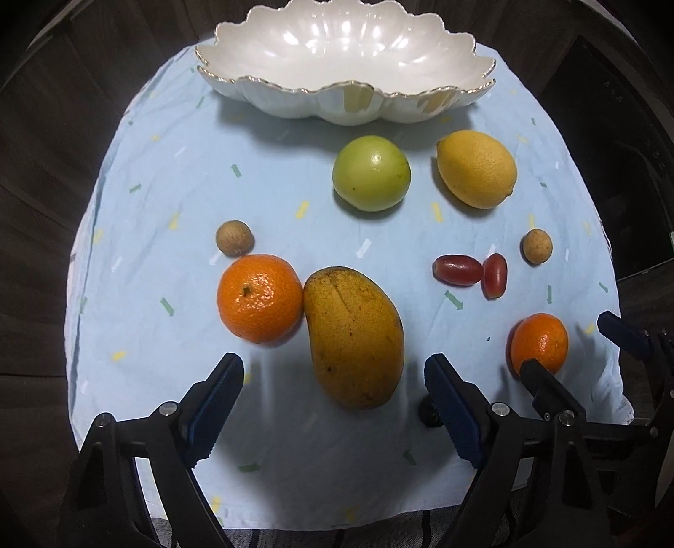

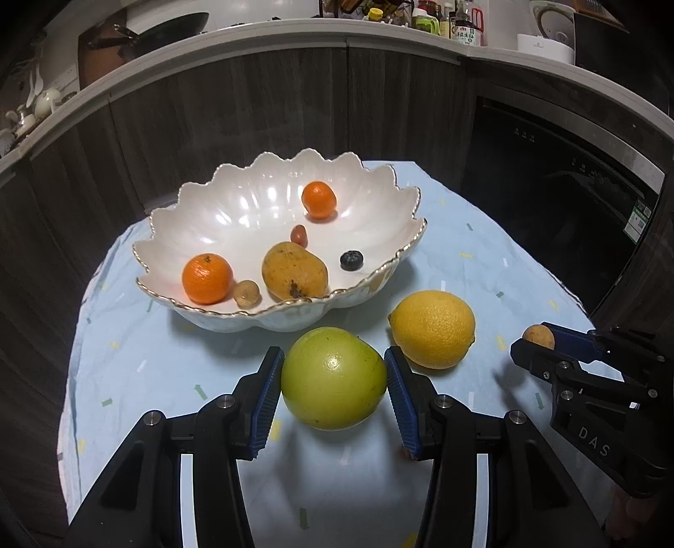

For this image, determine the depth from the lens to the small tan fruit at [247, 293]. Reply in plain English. I'd estimate 207 mm.
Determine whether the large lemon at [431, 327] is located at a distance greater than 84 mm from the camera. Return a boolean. True
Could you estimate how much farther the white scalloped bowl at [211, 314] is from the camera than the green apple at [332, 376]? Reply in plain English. The white scalloped bowl at [211, 314] is farther by 44 mm.
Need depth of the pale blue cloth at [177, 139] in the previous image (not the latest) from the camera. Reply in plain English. Its depth is about 182 mm.
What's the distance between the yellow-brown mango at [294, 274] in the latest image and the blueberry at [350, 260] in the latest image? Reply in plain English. Roughly 66 mm in a straight line.
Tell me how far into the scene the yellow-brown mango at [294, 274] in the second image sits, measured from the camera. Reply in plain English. It's 195 mm away.
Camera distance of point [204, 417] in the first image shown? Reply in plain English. 71 mm, roughly.
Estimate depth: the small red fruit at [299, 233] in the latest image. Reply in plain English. About 266 mm from the camera.
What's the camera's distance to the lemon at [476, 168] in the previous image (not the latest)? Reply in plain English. 134 mm or so.
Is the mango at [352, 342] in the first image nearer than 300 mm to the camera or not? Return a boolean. True
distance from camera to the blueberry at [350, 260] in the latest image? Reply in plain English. I'd say 241 mm.
